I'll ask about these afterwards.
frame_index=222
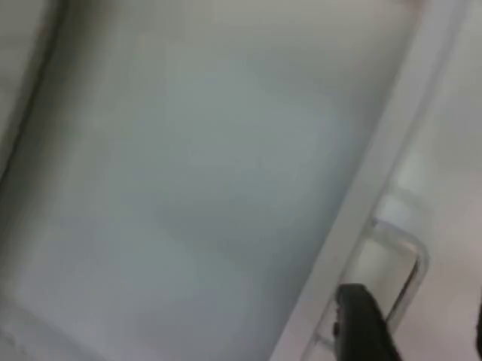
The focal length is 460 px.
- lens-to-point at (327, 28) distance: 26.0 cm
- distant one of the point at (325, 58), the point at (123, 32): the point at (123, 32)
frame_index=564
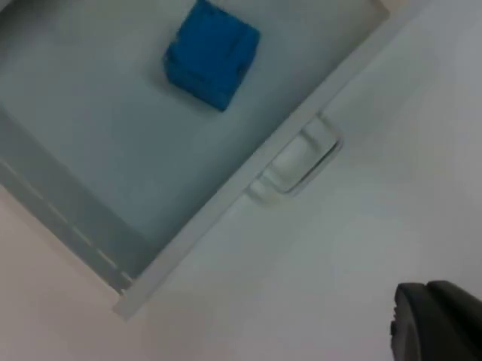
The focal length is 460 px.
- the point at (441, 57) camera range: 37.5 cm
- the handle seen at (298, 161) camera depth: 35.9 cm
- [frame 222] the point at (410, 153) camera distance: 23.9 cm
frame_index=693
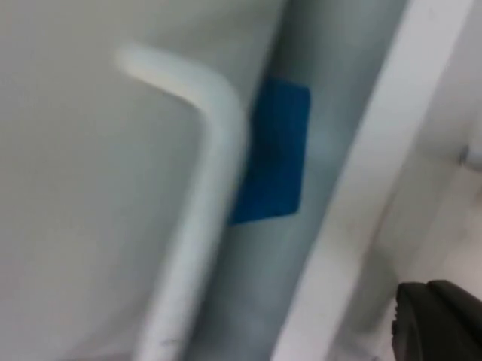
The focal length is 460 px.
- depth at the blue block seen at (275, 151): 18.3 cm
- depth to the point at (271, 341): 19.2 cm
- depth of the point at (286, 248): 18.6 cm
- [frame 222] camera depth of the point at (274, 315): 26.1 cm
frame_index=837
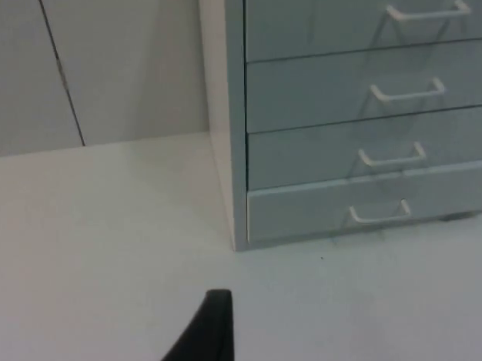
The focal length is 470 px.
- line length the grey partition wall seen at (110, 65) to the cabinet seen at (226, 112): 28.3 cm
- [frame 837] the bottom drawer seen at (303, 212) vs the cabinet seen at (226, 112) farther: the bottom drawer
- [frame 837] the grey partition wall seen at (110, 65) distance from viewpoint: 66.6 cm
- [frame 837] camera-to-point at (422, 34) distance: 41.8 cm
